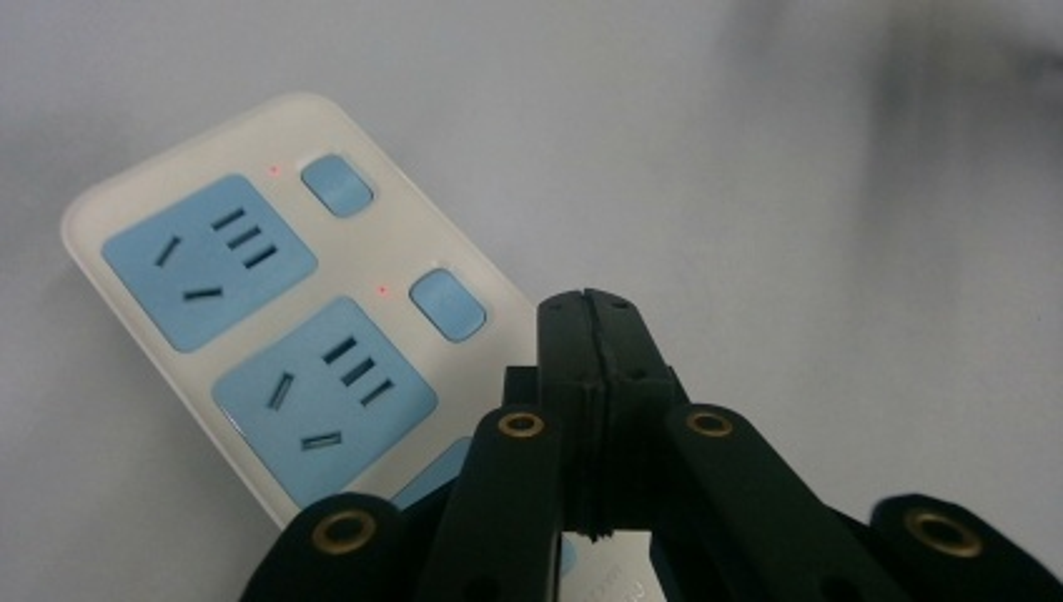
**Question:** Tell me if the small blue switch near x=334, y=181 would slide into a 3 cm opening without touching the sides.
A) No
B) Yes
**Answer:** B

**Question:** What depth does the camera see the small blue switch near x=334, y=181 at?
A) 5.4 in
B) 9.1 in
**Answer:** A

